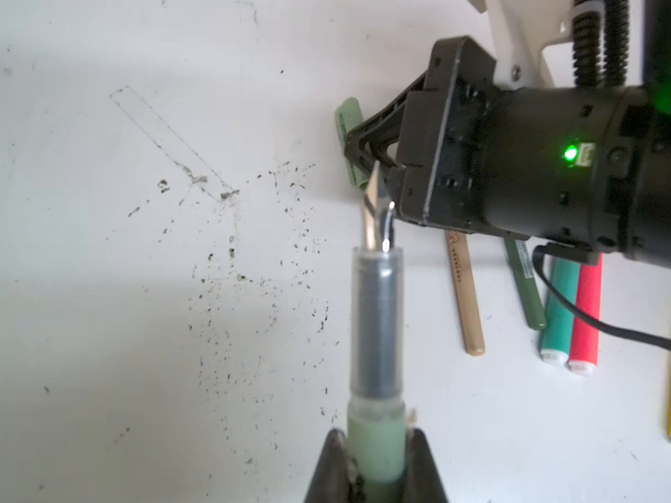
depth to the tan pen seen at [473, 310]	0.224m
